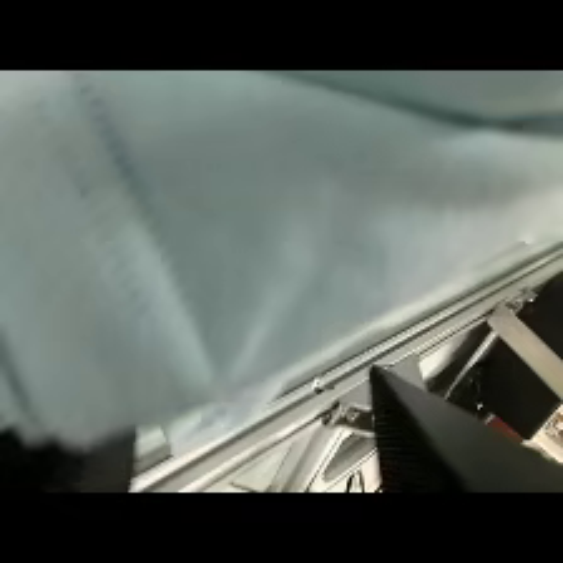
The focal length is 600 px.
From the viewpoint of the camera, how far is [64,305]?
0.15 m
